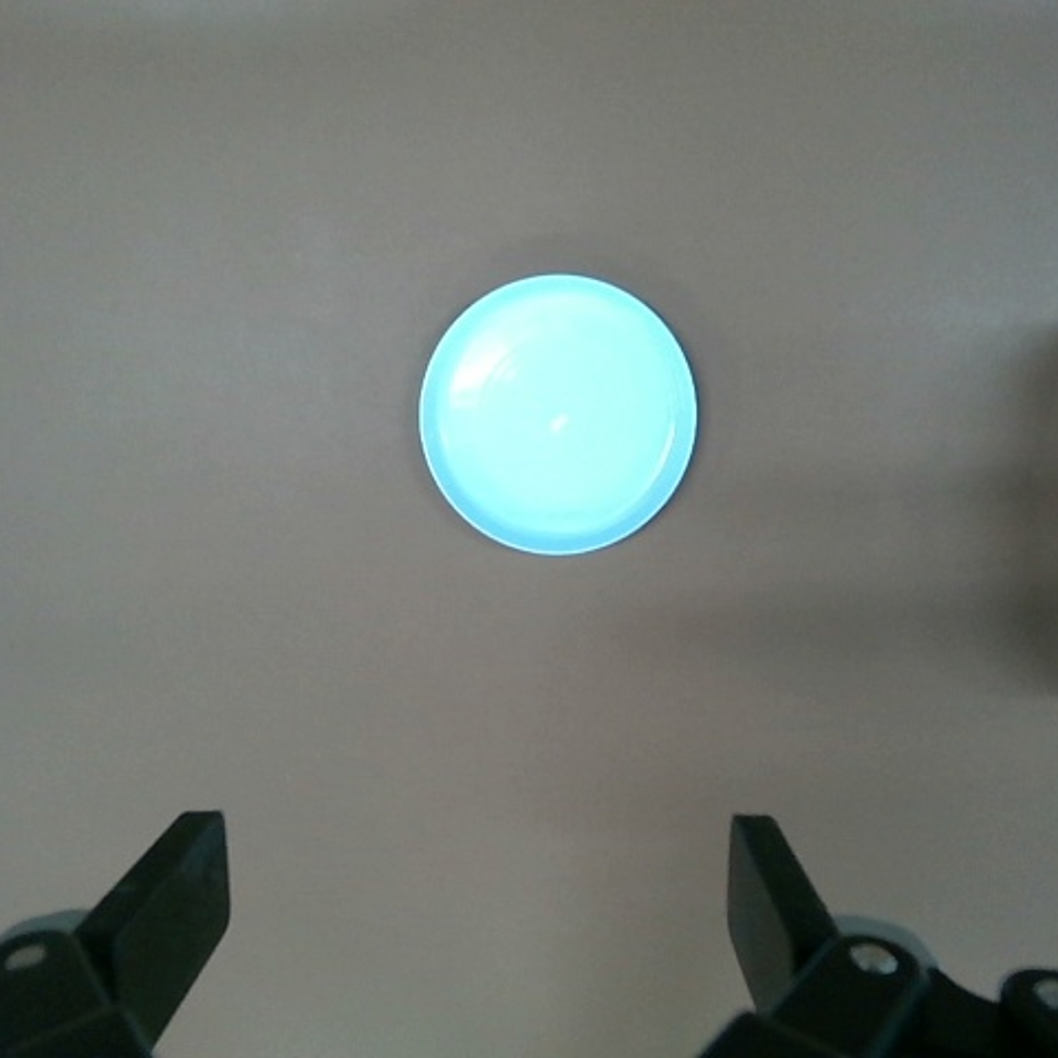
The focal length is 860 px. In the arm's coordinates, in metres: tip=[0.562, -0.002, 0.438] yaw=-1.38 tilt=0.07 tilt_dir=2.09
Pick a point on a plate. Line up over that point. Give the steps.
Plate: pixel (556, 386)
Spot straight below the gripper: (560, 556)
Gap right in the picture ≈ 0.000 m
Gap up in the picture ≈ 0.117 m
Picture right, in the arm's axes = (cos(yaw), sin(yaw)) = (cos(-1.38), sin(-1.38)) = (0.190, -0.982)
Picture up, in the arm's axes = (-sin(yaw), cos(yaw)) = (0.982, 0.190)
Move = gap right × picture right + gap up × picture up = 0.000 × (0.190, -0.982) + 0.117 × (0.982, 0.190) = (0.115, 0.022) m
New position = tip + move = (0.562, -0.002) + (0.115, 0.022) = (0.677, 0.020) m
Length of the move = √(0.115² + 0.022²) = 0.117 m
Lined up before moving (within 0.02 m)? 0.117 ≥ 0.02, so no
